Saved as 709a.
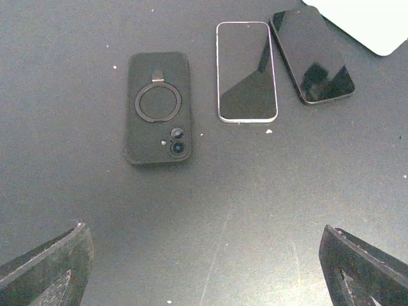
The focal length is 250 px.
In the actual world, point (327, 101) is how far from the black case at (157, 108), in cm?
20.8 cm
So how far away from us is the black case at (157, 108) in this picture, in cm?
29.5 cm
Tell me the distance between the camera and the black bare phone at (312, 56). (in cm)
32.7 cm
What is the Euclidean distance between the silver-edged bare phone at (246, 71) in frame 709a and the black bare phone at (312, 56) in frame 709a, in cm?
9.1 cm
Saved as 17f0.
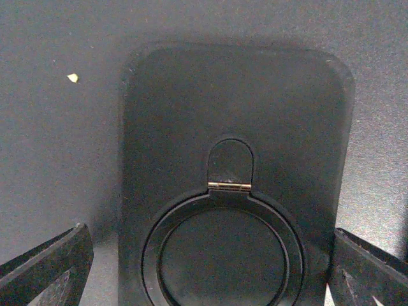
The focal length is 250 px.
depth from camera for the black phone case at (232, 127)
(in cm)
8.0 cm
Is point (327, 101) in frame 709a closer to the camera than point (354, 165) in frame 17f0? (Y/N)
N
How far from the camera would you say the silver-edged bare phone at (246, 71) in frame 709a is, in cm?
32.1 cm
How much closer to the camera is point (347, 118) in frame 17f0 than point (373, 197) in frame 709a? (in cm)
19.3 cm
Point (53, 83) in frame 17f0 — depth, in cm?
9.2 cm
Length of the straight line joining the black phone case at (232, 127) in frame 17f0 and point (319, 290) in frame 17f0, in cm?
6.5 cm
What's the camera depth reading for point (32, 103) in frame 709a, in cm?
31.2 cm
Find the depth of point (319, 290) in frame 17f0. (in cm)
8.8 cm
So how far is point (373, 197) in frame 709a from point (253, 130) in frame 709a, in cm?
15.1 cm
